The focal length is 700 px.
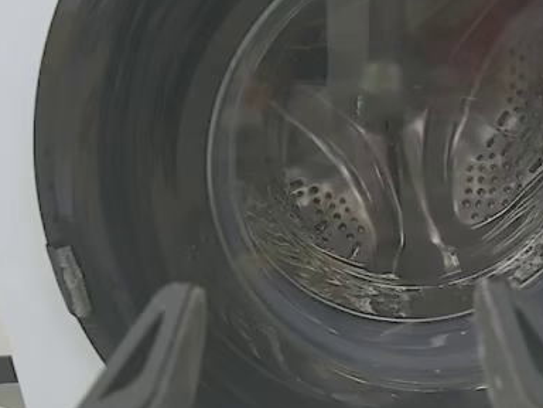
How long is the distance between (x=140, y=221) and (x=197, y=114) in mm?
75

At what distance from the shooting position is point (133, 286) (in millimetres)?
449

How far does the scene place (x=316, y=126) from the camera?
1.575ft

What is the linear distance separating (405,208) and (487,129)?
80mm

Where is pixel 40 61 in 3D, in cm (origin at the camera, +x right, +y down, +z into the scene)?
(-13.4, -8.2, 43.5)

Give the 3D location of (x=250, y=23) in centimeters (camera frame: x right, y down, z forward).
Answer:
(-1.1, -10.5, 42.2)

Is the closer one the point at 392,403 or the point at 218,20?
the point at 218,20

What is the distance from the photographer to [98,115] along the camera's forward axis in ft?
1.371

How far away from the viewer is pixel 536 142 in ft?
1.564

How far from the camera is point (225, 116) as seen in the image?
0.456 metres

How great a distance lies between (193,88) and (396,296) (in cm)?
21.9

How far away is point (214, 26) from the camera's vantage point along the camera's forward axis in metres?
0.413

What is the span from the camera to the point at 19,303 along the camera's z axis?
0.490 meters

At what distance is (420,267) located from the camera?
51.7cm

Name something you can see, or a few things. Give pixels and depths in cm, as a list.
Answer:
- door (130, 122): 42.5 cm

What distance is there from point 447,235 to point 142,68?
9.60 inches
